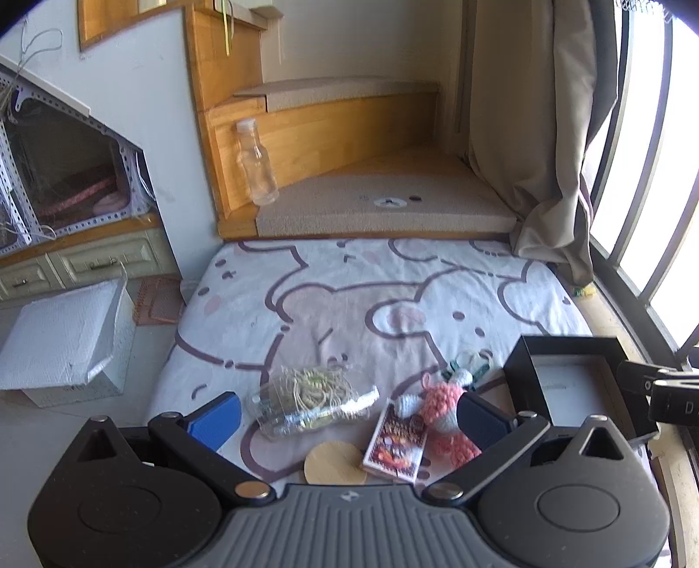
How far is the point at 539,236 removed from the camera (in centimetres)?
61.4

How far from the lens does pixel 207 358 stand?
0.433m

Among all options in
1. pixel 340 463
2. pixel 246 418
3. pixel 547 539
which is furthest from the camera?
pixel 246 418

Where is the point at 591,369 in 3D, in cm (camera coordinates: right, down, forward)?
(38.7, 12.4, 40.2)

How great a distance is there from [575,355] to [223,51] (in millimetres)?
850

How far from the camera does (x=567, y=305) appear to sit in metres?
0.530

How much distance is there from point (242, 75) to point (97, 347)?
28.13 inches

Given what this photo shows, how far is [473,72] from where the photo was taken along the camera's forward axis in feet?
2.195

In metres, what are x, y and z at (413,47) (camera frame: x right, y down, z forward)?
(0.208, -0.795, 0.863)

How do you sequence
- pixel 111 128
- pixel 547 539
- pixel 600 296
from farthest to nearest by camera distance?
pixel 600 296 > pixel 111 128 > pixel 547 539

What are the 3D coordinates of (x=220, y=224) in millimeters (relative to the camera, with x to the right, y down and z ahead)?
(-262, -127, 625)

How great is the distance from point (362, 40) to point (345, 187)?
596 millimetres

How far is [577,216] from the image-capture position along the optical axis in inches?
21.54

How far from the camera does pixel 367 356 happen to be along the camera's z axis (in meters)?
0.434

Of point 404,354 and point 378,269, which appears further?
point 378,269

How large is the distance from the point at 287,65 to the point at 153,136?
2.007 feet

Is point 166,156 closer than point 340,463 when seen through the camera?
No

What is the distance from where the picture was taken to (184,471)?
66 mm

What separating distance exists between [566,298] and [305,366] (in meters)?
0.523

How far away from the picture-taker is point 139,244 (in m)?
0.695

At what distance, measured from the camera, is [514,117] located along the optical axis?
2.039 feet

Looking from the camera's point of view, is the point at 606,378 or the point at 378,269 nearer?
the point at 606,378

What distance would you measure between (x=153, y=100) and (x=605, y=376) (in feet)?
2.966
